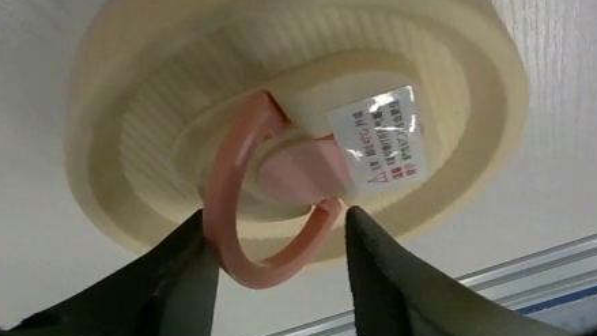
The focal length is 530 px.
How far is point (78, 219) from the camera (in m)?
0.171
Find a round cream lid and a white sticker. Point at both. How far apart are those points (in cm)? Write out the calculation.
Round cream lid: pixel (327, 12), depth ≈ 10.6 cm
White sticker: pixel (378, 131), depth ≈ 12.9 cm
Offset across the image ≈ 2.7 cm
Depth offset = 12.9 - 10.6 = 2.3 cm
Distance = √(offset across the image² + depth offset²) = √(2.7² + 2.3²) = 3.5 cm
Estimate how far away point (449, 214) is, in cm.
16.9
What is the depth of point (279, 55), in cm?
11.4
